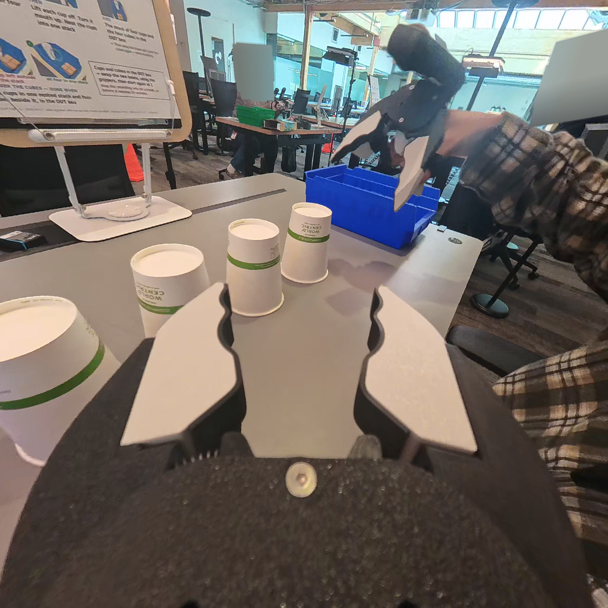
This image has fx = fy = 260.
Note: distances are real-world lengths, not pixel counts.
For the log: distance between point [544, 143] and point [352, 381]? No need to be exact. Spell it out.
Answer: Thirty-nine centimetres
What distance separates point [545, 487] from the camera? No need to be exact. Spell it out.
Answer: Five centimetres
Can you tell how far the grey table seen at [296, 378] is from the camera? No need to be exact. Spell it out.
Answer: Twenty-nine centimetres
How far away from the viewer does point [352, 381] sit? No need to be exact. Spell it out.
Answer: Twenty-nine centimetres
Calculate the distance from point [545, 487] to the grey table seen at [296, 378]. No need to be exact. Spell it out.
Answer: Twenty-five centimetres
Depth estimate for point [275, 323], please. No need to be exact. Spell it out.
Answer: Thirty-five centimetres
